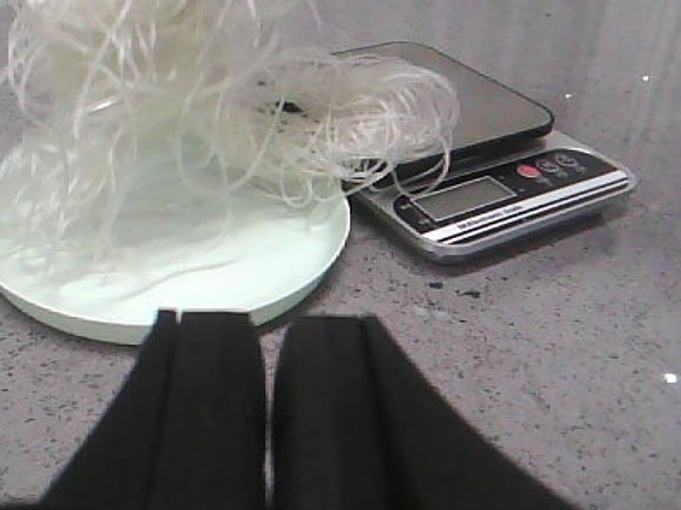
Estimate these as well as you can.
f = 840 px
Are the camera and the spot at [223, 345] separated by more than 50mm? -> yes
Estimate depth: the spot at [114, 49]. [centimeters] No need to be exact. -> 34cm
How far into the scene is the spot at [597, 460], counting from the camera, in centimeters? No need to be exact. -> 33cm
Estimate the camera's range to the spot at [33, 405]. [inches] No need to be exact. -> 13in
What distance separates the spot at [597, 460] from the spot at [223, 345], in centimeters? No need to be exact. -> 26cm
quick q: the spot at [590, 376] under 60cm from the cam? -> yes
